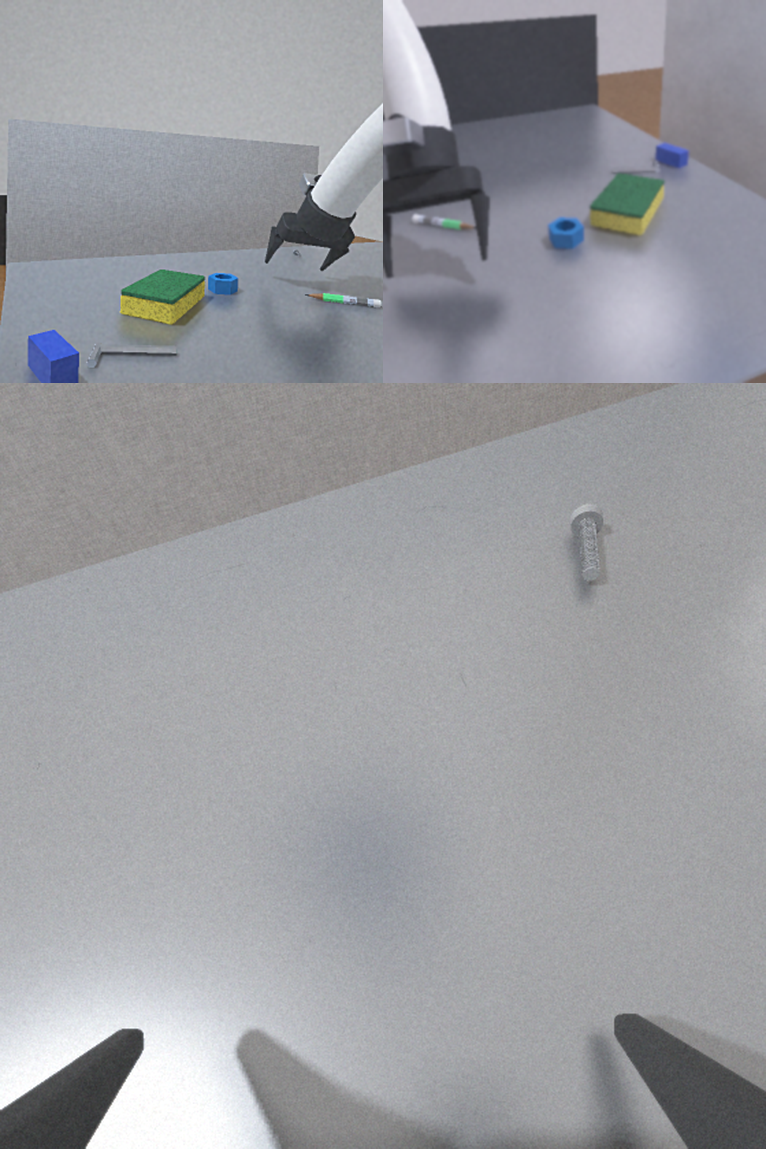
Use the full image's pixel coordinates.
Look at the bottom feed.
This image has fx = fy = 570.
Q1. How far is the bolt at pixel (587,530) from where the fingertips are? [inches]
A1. Roughly 7.1 inches

